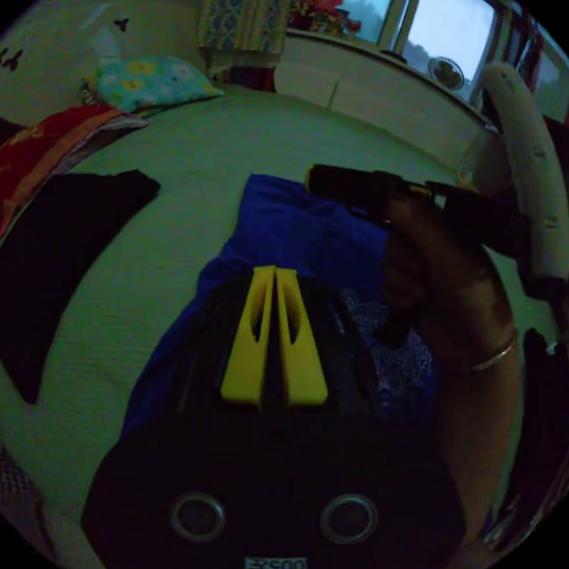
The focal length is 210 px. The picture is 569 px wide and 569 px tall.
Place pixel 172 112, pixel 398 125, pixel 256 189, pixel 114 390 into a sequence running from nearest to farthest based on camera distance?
1. pixel 114 390
2. pixel 256 189
3. pixel 172 112
4. pixel 398 125

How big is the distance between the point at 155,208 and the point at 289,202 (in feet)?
0.977

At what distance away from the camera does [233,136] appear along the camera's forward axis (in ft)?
2.049

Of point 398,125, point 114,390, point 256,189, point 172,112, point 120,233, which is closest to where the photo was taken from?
point 114,390

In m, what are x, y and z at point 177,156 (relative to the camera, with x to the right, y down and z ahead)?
(-0.316, -0.381, 0.486)

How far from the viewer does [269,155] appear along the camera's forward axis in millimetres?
570

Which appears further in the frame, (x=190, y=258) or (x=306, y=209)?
(x=306, y=209)

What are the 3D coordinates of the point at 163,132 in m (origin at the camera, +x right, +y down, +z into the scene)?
(-0.478, -0.609, 0.591)

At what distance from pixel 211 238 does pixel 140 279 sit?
14.4cm

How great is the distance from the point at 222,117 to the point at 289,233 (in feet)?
2.743

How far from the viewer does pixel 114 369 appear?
0.684 ft

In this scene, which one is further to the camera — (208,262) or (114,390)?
(208,262)

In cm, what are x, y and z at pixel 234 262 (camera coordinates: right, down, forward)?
(-7.9, -3.4, 31.7)

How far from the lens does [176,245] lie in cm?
32.8

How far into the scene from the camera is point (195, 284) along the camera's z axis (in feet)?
0.987

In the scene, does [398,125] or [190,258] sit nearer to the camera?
[190,258]

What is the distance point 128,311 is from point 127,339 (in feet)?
0.147

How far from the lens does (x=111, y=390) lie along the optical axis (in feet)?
0.636

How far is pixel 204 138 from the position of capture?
584mm

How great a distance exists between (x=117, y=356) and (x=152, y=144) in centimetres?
70.0

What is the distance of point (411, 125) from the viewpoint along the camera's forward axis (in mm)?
1411

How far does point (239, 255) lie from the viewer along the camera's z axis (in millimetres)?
335

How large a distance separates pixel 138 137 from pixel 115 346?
816 mm
